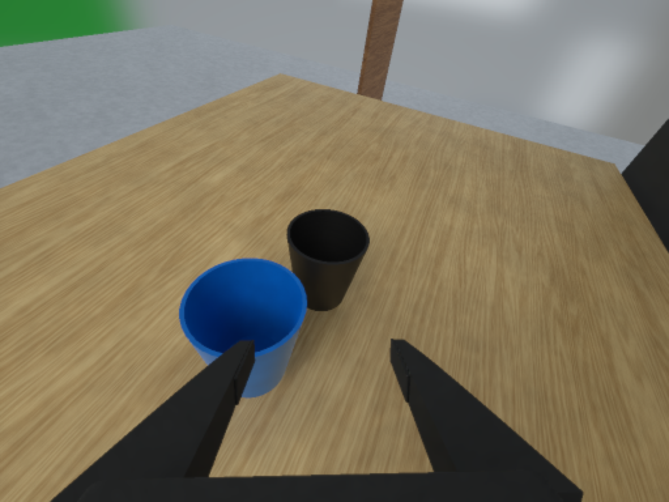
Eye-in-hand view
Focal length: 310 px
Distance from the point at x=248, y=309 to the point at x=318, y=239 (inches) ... 4
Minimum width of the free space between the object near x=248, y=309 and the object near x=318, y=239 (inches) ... 1
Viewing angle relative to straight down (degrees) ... 47
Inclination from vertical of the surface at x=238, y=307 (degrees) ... 8
